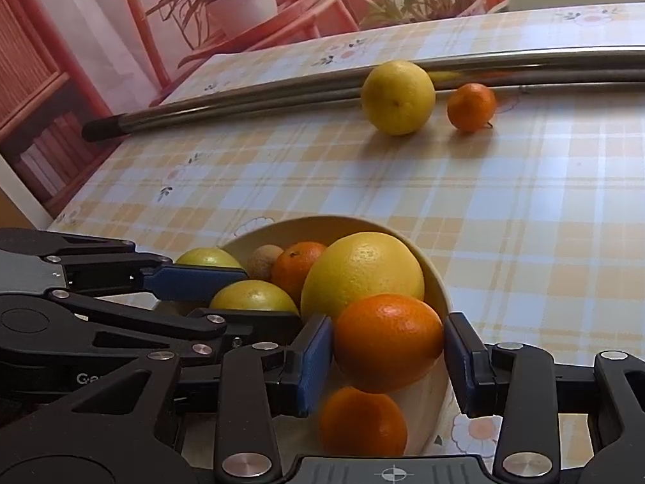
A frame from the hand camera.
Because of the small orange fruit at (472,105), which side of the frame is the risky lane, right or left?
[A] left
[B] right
[B] right
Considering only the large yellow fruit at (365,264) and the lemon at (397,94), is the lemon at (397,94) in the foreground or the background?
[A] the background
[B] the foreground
[A] the background
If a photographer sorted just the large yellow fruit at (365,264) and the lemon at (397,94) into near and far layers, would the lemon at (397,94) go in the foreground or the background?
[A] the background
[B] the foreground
[A] the background
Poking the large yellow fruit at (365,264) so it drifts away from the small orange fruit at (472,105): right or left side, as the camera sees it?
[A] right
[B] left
[A] right
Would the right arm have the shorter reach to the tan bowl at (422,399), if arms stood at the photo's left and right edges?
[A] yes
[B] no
[A] yes
